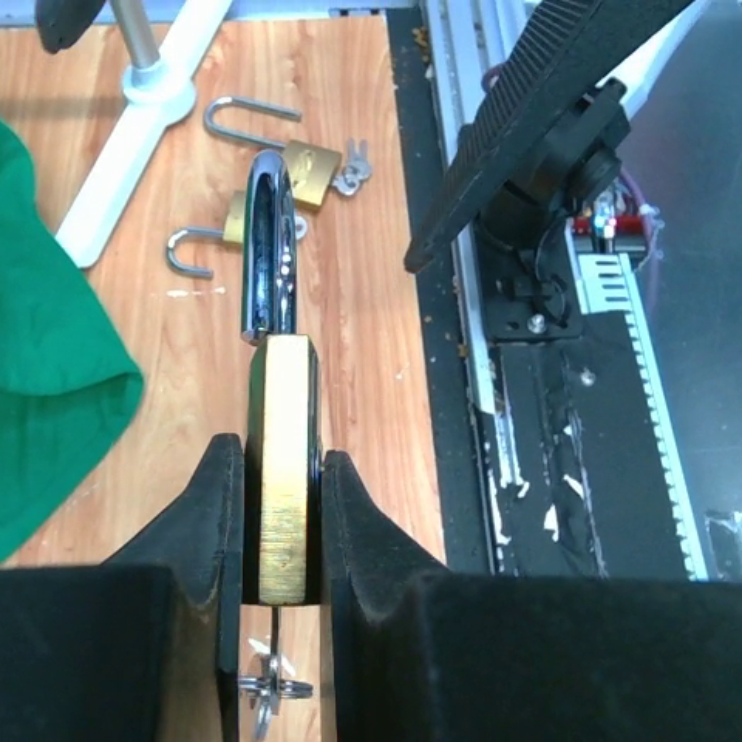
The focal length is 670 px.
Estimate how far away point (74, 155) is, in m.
0.553
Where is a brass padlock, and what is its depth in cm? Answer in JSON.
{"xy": [314, 163], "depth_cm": 53.1}
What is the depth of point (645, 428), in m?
0.450
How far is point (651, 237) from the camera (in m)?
0.512
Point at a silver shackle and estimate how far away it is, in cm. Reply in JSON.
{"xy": [268, 209], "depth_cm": 14.8}
